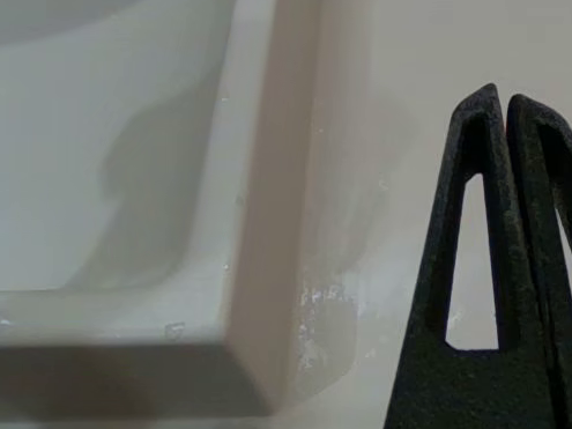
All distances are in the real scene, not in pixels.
| the point at x=292, y=372 ↔ the point at x=450, y=30 distance | 160 millimetres |
| greater camera distance (the point at x=258, y=226, the point at x=450, y=30) | the point at x=450, y=30 |
| depth gap the point at x=75, y=86 vs the point at x=292, y=308 | 129 millimetres |
| camera range to the point at x=207, y=325 | 204 millimetres |
| estimated depth of the point at x=165, y=416 | 250 millimetres |
| the point at x=258, y=226 ↔ the point at x=165, y=416 distance | 67 millimetres |
| lens-to-point at x=292, y=372 distance | 251 millimetres |
